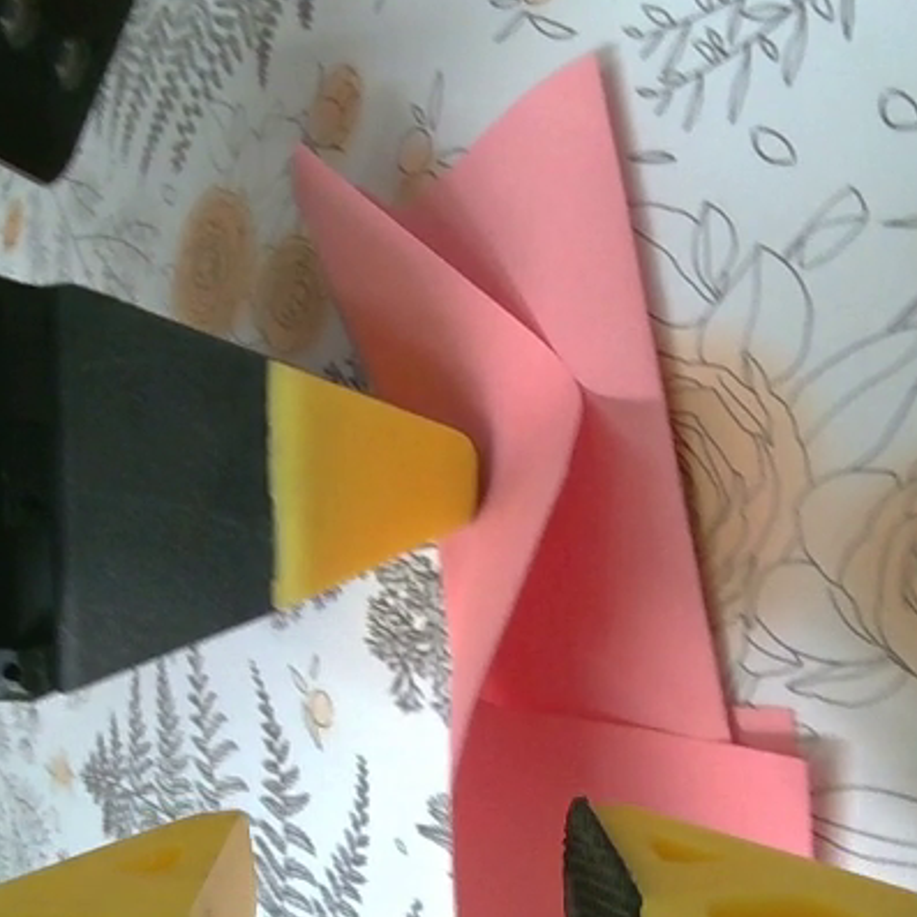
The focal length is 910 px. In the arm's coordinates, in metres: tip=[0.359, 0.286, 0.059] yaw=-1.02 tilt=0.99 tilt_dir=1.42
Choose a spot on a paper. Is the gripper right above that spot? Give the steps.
Paper: at (493, 303)
Going straight down, the gripper lands at: (672, 789)
Gap right in the image ≈ -0.026 m
Gap up in the image ≈ 0.076 m
Image right, in the arm's axes = (cos(yaw), sin(yaw)) = (cos(-1.02), sin(-1.02)) = (0.523, -0.852)
Image up, in the arm's axes = (-sin(yaw), cos(yaw)) = (0.852, 0.523)
Move = gap right × image right + gap up × image up = -0.026 × (0.523, -0.852) + 0.076 × (0.852, 0.523) = (0.051, 0.062) m
Target = tip + move = (0.359, 0.286) + (0.051, 0.062) = (0.410, 0.348) m
Distance to move = √(0.051² + 0.062²) = 0.080 m
Lined up (within 0.02 m)? 0.080 ≥ 0.02, so no
